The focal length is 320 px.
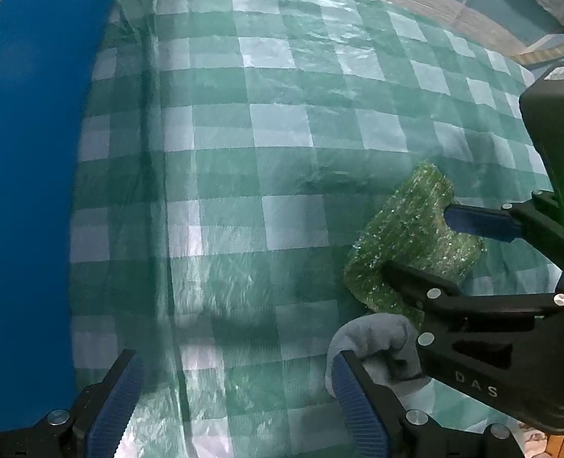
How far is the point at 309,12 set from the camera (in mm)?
210

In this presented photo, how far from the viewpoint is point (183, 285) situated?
158 millimetres

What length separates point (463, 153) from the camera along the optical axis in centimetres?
21.9

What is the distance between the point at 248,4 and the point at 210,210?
172mm

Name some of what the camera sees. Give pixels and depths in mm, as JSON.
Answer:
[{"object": "checked cloth", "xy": [264, 155], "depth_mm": 180}, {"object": "blue box", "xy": [1, 192], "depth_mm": 78}, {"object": "grey cloth", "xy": [379, 343], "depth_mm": 138}]

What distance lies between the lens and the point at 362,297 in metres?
0.171

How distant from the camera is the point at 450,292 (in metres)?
0.130

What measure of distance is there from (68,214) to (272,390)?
152mm

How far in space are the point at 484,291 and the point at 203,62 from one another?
257mm

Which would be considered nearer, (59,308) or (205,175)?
(59,308)

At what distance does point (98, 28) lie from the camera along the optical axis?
0.160 m

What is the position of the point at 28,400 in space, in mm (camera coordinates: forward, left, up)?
(81, 100, -67)

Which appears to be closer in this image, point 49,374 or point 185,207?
point 49,374

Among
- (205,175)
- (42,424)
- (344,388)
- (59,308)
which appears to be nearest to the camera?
(42,424)

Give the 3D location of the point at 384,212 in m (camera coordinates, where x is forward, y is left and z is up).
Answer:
(0.181, -0.061, 0.011)

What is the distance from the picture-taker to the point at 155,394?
5.68 inches

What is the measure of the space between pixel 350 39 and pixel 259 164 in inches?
5.46

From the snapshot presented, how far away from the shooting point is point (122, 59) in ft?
0.564
